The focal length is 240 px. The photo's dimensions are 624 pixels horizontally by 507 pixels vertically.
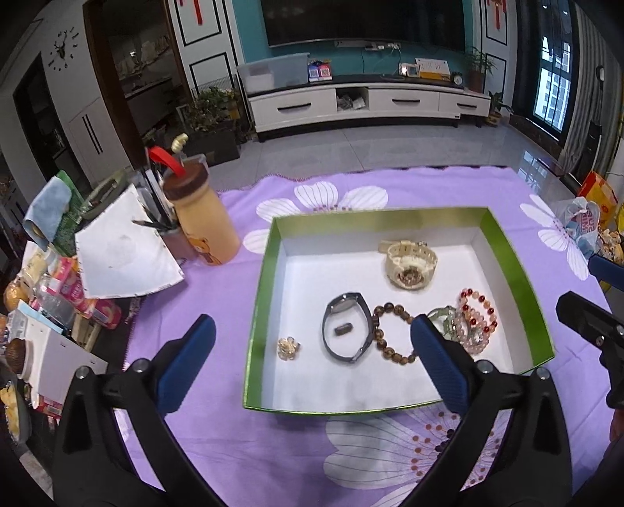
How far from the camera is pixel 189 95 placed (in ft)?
4.92

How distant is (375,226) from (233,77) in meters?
1.90

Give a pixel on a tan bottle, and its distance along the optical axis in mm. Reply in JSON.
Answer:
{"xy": [205, 226], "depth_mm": 289}

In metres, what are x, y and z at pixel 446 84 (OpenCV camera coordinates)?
(1.087, -1.319, 1.373)

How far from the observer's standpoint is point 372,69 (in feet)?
4.99

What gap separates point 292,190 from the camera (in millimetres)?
431

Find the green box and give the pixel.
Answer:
[519,273]

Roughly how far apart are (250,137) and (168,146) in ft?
4.13

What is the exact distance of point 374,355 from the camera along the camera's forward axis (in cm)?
22.4

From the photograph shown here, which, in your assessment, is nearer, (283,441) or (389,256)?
(283,441)

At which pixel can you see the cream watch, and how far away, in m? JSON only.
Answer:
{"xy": [410, 263], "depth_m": 0.246}

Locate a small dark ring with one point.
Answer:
[343, 330]

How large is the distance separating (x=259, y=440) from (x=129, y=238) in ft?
1.08

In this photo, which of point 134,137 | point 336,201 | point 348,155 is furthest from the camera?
point 134,137

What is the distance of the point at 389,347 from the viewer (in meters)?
0.22

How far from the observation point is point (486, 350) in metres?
0.20

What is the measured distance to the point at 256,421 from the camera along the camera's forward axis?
19.0cm

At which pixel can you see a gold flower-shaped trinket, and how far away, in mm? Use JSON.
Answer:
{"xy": [289, 348], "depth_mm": 227}

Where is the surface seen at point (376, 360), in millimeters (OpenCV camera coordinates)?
(67, 116, 220)

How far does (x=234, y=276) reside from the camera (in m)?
0.32

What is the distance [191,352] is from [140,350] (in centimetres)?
27.0

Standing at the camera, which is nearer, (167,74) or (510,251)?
(510,251)

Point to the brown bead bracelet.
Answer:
(390,334)
